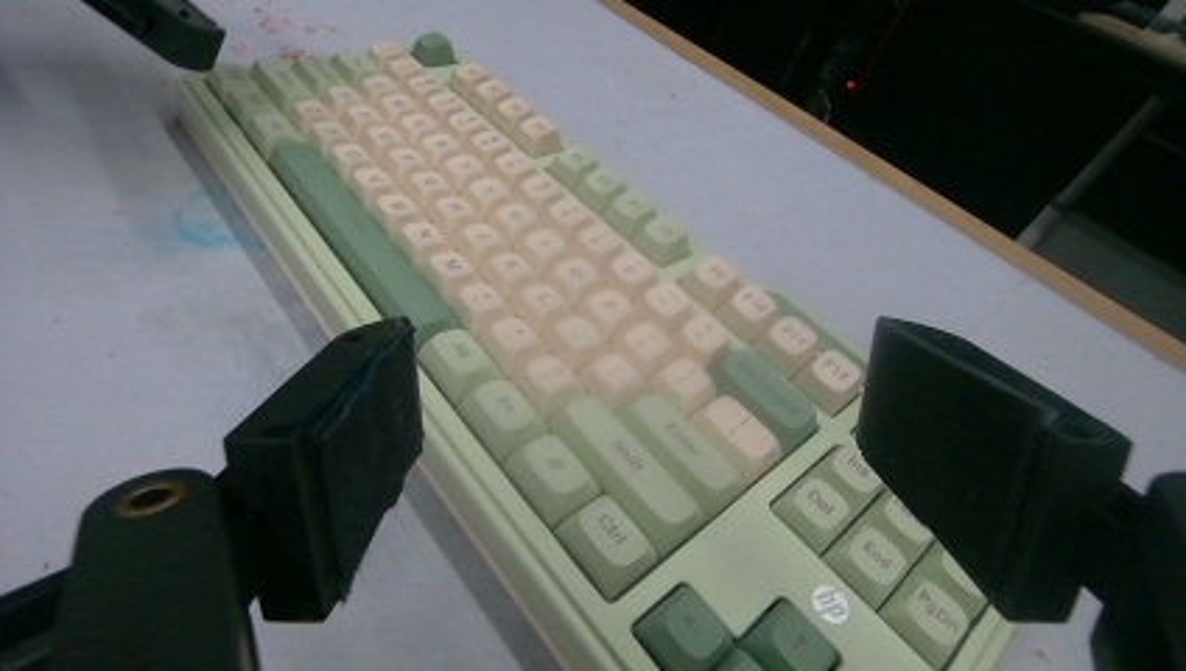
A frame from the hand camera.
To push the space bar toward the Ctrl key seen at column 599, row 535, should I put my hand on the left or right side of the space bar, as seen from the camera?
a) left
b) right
a
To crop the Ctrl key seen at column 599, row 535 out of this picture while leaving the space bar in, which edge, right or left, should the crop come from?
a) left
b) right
b
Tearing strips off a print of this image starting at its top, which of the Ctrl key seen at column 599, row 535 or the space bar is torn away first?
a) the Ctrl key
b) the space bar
b
